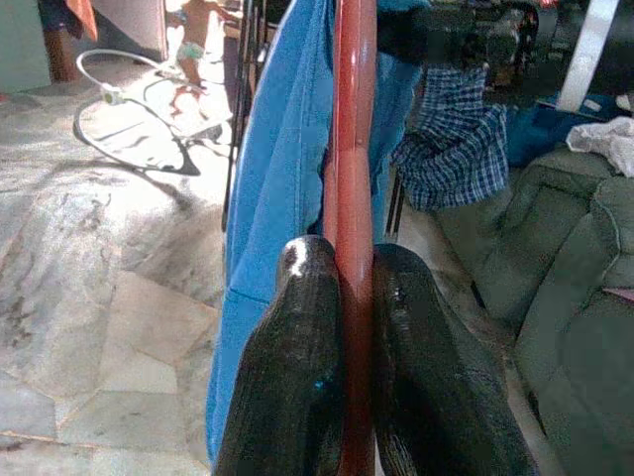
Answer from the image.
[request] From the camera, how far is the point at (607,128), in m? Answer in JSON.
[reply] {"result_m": 0.931}
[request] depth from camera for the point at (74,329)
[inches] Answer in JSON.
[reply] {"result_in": 37.0}
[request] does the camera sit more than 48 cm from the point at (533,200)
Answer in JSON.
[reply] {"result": true}
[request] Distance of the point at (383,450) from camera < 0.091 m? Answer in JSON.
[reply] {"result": true}
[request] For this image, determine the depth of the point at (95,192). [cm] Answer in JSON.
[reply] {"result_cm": 141.6}
